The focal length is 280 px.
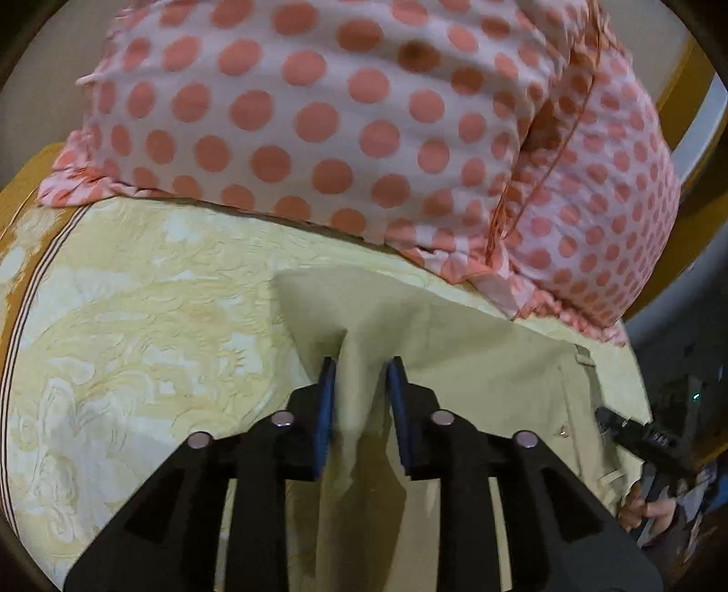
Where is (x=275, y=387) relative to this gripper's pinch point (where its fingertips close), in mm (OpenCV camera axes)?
(-47, 13, 9)

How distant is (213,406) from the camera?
119 millimetres

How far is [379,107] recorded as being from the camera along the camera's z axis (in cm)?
15.7

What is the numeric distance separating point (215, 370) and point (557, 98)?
1.424 ft

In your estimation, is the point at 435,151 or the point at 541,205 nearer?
the point at 435,151

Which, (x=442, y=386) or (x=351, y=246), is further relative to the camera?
(x=351, y=246)

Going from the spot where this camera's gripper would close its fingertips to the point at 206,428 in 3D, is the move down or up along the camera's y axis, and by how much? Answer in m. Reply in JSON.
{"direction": "down", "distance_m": 0.029}

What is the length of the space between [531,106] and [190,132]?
0.28m

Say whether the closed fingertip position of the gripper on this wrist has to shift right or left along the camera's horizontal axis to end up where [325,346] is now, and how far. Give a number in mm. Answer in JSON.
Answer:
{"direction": "left", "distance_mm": 20}

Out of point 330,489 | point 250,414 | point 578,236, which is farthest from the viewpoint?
point 578,236

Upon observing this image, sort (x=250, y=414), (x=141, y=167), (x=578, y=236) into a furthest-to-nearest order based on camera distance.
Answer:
1. (x=578, y=236)
2. (x=141, y=167)
3. (x=250, y=414)

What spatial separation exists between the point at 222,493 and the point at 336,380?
0.07 meters

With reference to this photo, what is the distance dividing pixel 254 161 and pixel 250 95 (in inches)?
1.88

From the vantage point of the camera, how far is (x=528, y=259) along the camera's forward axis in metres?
0.30

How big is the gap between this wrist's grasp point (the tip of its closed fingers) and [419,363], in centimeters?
4.6

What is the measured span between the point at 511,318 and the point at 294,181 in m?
0.24

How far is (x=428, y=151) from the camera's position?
0.607 feet

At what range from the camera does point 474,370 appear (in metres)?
0.18

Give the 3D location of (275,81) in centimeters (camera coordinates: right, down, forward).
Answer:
(-5.6, -13.7, 13.1)

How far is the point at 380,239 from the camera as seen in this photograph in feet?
0.74

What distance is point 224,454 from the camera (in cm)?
6.6

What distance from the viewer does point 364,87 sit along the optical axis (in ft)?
0.48

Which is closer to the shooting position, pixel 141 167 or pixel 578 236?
pixel 141 167

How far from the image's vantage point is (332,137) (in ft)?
0.54

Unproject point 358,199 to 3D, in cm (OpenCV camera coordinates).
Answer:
(-0.4, -7.3, 19.9)

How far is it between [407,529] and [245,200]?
232 mm

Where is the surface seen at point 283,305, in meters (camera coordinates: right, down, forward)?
(-0.049, 0.004, 0.166)
